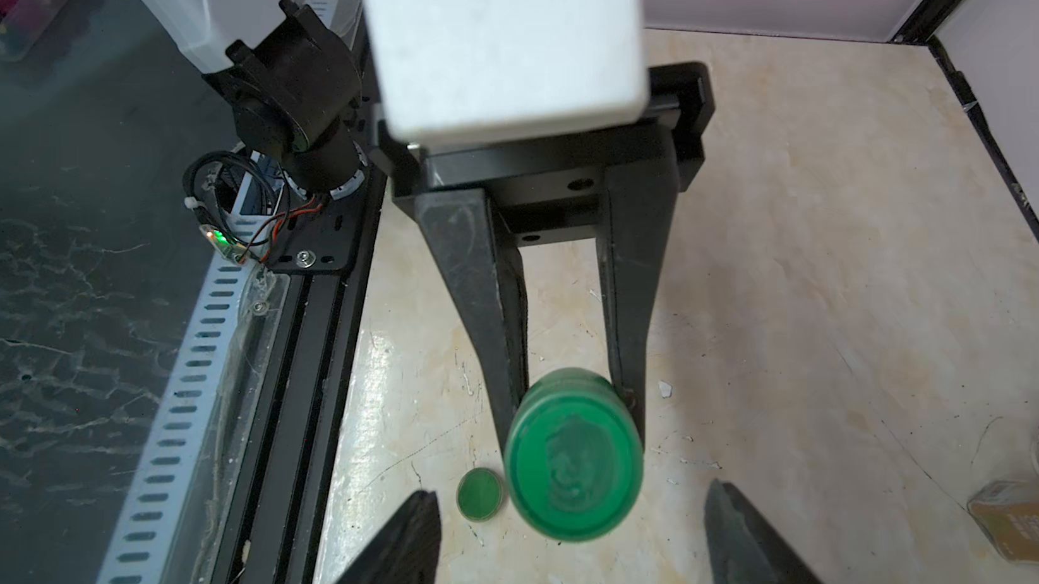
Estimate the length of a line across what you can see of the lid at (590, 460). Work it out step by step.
Actual size ≈ 3.2 cm
Edge pixels: (508, 434), (641, 476)
Apparent size = sqrt((641 - 508)^2 + (476 - 434)^2) = 139 px
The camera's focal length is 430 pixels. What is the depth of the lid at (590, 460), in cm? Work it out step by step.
Depth = focal length * actual size / apparent size = 430 * 3.2 / 139 = 9.9 cm
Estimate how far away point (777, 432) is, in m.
0.35
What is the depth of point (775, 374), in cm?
37.7
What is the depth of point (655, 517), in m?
0.32
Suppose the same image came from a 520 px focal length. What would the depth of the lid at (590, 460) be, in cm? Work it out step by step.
Depth = focal length * actual size / apparent size = 520 * 3.2 / 139 = 12.0 cm
